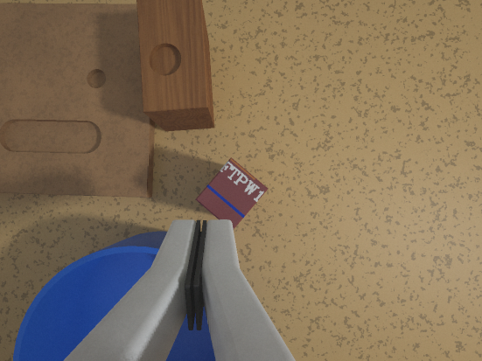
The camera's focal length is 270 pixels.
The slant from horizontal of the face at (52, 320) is 90°.
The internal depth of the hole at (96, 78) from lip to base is 0.6 cm.
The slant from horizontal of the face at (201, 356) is 0°.
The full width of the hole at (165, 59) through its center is 2.0 cm.
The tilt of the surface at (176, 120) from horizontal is 90°.
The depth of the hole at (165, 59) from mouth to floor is 0.4 cm.
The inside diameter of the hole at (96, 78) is 1.5 cm.
